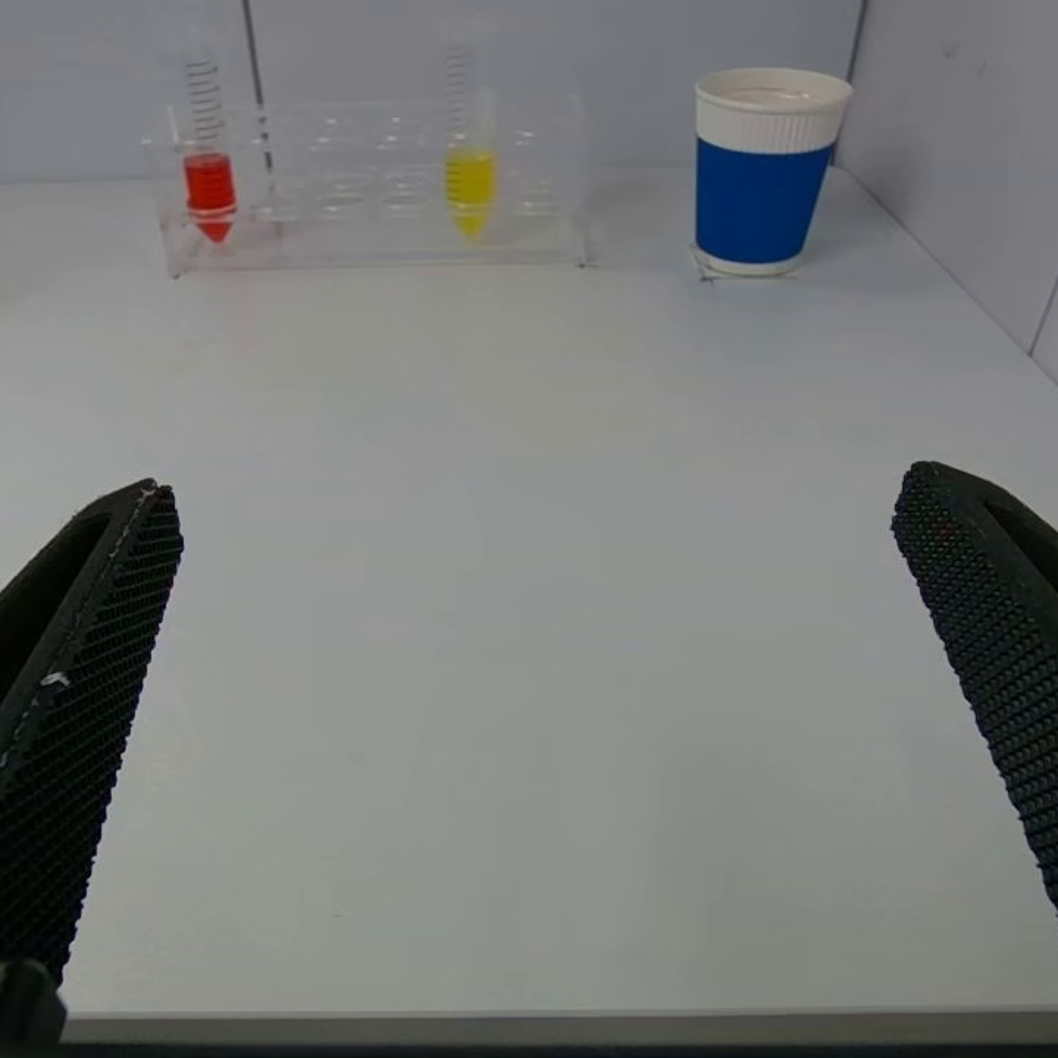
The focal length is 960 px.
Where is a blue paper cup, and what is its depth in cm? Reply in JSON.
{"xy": [773, 108], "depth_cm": 45.7}
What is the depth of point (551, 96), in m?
0.649
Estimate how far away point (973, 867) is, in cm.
24.0
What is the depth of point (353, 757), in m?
0.273
